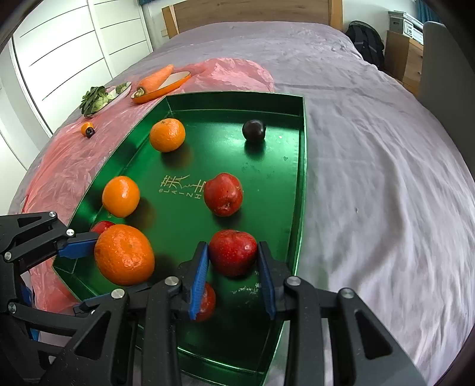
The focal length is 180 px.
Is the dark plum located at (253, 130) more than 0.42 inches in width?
yes
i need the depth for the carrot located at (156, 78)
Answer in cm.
About 37.3 centimetres.
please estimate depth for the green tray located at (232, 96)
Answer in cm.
Estimated at 23.3 centimetres.
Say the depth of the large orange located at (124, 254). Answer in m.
0.098 metres from the camera.
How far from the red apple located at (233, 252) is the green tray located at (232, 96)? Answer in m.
Straight line: 0.218 metres.
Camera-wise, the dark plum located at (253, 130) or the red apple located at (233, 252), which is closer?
The red apple is in front.
